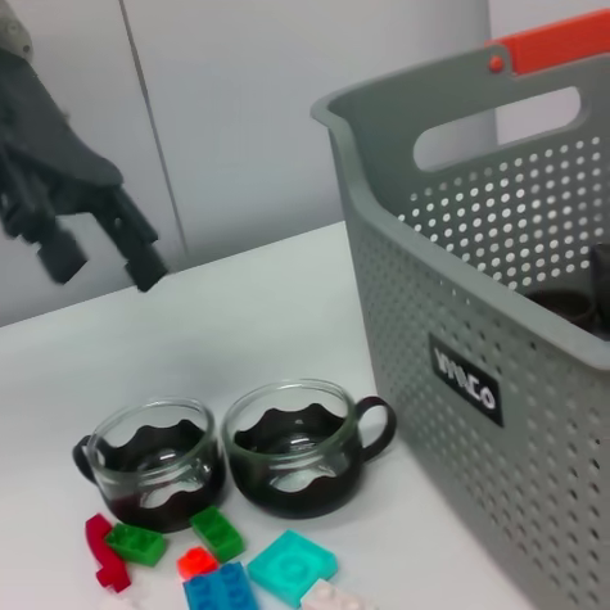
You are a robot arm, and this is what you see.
Q: Teleop here, how wide is the green block seen at (217, 533) so I can set the jaws, in inches? Number only.
A: 0.6
Q: From the green block seen at (217, 533), how far is the grey storage bin seen at (497, 385), in inches? Number only.
A: 7.1
Q: Please identify which of the small black label seen at (462, 375) and the blue block seen at (289, 568) is nearest the camera.
A: small black label
